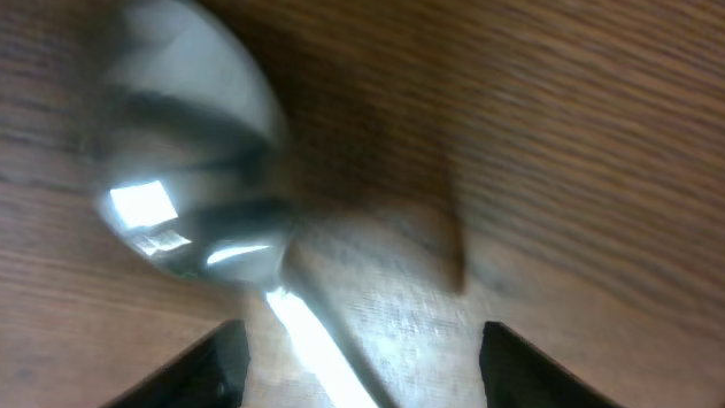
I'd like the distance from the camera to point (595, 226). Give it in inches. The depth is 4.4 in.
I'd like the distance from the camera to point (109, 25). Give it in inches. The depth is 3.0 in.
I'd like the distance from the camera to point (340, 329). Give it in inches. The depth is 4.4 in.
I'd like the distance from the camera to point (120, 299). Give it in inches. The depth is 4.0 in.
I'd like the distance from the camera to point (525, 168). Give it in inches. The depth is 4.0 in.
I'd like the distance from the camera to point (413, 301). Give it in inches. The depth is 4.4 in.
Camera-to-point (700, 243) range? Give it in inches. Roughly 4.6 in.
